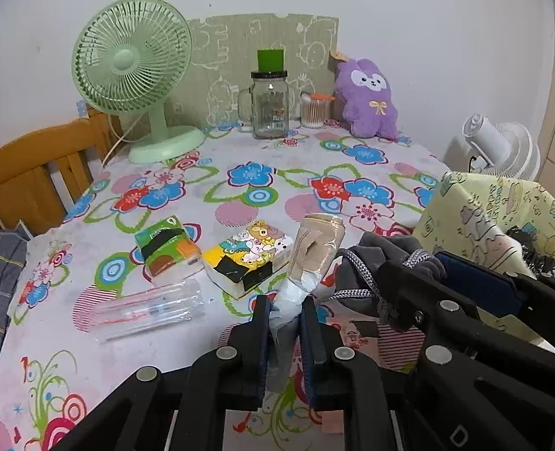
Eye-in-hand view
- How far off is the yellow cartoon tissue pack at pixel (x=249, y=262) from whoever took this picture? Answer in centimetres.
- 21.6 centimetres from the camera.
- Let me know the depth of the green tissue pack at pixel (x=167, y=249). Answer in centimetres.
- Estimated at 22.6 centimetres.
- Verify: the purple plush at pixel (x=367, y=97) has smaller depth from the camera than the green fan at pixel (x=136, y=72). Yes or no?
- no
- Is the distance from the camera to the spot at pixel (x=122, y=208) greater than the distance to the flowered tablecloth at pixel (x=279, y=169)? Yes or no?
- no
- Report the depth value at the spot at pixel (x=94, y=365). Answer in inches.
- About 6.0 inches.
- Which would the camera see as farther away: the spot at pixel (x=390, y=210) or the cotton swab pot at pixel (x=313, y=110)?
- I think the cotton swab pot at pixel (x=313, y=110).
